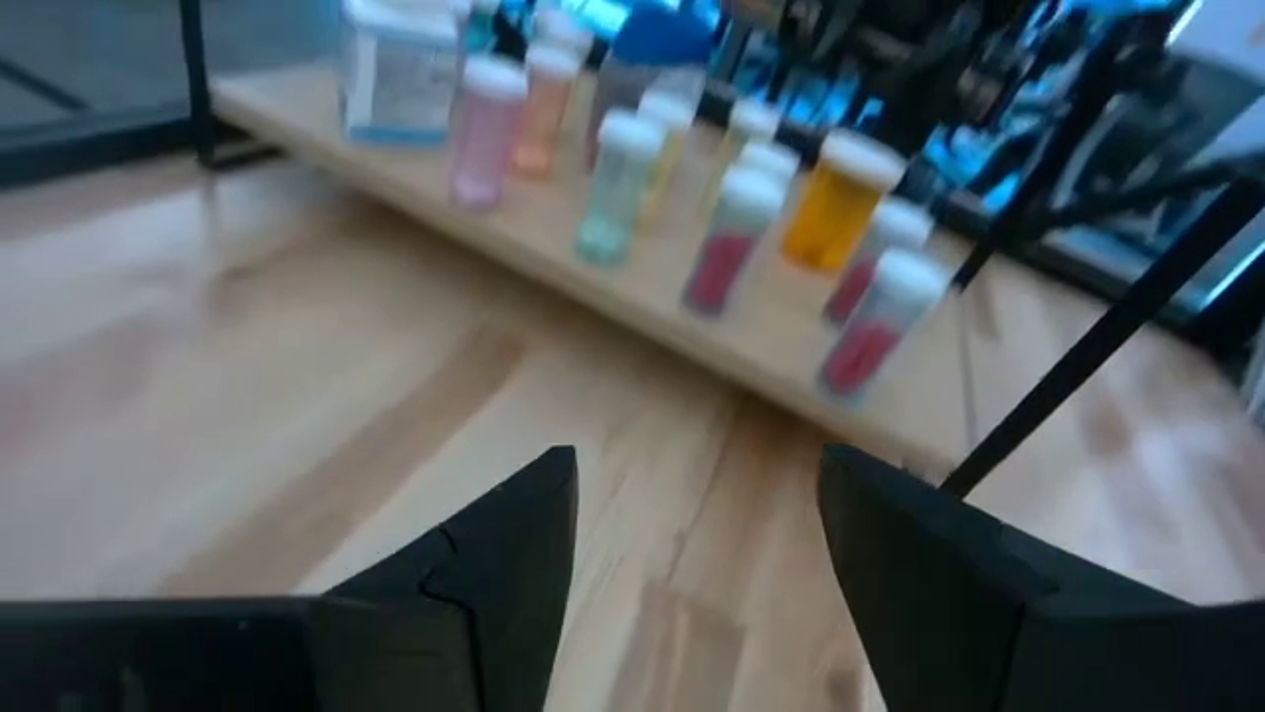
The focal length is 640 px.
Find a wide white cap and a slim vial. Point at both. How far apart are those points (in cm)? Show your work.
Wide white cap: at (858, 157), depth ≈ 33.0 cm
Slim vial: at (754, 194), depth ≈ 25.5 cm
Difference across the image ≈ 7.8 cm
Depth difference = 33.0 - 25.5 = 7.5 cm
Distance = √(difference across the image² + depth difference²) = √(7.8² + 7.5²) = 10.8 cm
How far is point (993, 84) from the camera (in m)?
0.442
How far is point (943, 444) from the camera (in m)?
0.269
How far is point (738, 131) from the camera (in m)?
0.344
